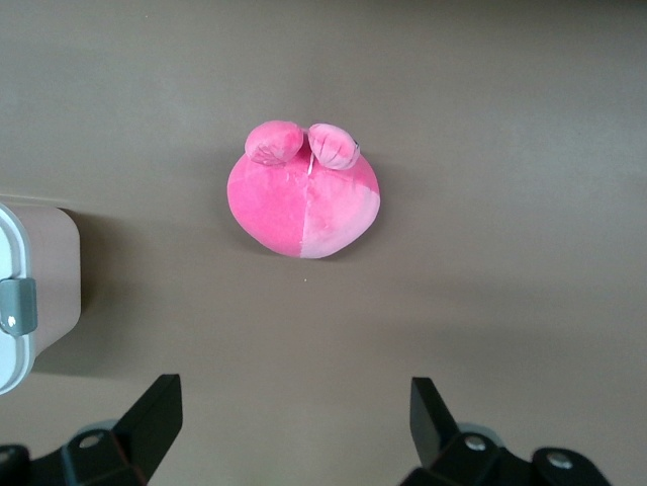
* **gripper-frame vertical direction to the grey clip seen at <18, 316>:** down
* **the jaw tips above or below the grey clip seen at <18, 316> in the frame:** below
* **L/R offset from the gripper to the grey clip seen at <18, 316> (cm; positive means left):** 33
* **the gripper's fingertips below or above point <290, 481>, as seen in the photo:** above
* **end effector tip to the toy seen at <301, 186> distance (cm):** 28
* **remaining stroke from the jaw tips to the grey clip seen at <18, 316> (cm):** 27
